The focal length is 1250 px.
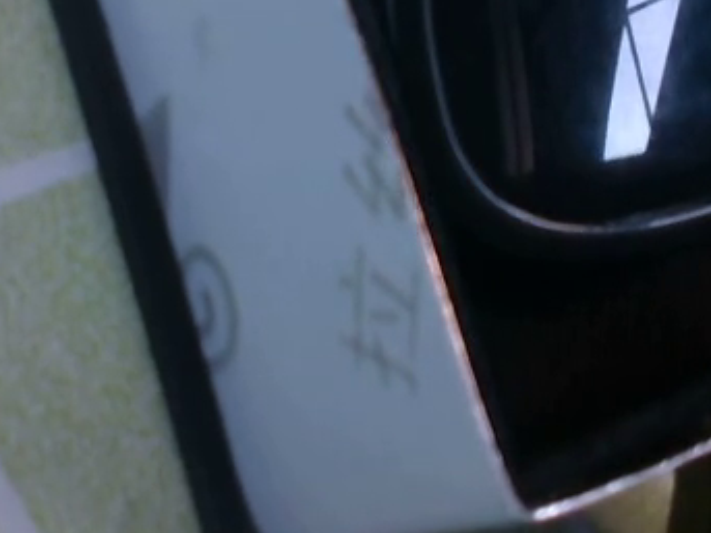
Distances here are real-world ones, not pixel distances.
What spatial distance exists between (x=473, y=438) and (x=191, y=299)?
37mm

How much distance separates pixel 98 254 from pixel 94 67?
1.7 cm

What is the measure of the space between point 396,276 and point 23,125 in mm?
48

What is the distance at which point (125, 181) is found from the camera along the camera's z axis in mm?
109

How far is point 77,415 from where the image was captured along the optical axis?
0.355 ft

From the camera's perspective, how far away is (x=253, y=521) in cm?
11.0

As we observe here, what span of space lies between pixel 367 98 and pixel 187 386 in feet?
0.13

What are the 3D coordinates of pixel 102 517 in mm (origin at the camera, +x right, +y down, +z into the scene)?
(-22, 22, 107)

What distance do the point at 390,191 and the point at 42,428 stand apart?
1.72 inches

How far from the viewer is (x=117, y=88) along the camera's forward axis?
10.9 centimetres

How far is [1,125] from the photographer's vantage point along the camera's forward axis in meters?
0.11

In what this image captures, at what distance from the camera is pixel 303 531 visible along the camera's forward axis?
103 millimetres

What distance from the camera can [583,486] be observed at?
0.09 metres

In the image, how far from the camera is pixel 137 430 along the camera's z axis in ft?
0.36

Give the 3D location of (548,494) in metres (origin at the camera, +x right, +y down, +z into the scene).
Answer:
(0.013, 0.015, 0.083)

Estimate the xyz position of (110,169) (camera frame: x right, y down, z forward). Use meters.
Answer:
(-0.022, -0.009, 0.110)

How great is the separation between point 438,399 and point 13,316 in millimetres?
44

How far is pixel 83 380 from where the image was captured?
109 mm
